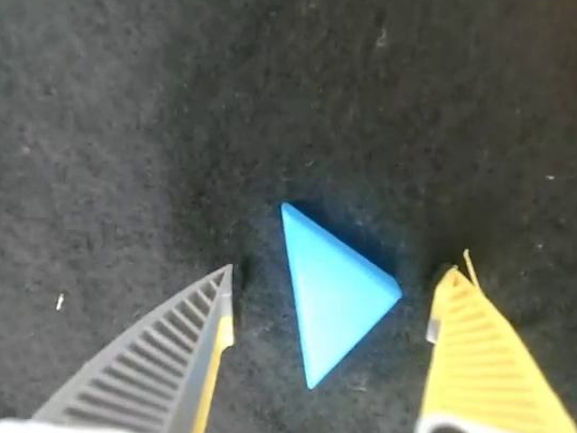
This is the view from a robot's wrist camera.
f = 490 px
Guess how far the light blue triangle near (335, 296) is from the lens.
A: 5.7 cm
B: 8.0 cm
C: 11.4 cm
C: 11.4 cm

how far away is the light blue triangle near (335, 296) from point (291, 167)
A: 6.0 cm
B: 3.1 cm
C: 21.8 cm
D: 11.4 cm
B: 3.1 cm

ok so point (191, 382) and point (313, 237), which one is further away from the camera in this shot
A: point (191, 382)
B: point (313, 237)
B: point (313, 237)

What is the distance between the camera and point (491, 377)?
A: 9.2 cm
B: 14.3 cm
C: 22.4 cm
A: 9.2 cm

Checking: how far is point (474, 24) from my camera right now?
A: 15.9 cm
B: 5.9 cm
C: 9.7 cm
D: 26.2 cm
C: 9.7 cm

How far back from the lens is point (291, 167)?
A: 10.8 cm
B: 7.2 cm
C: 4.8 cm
A: 10.8 cm

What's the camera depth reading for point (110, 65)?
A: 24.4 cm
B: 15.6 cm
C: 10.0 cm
C: 10.0 cm

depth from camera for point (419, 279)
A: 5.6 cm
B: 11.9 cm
B: 11.9 cm

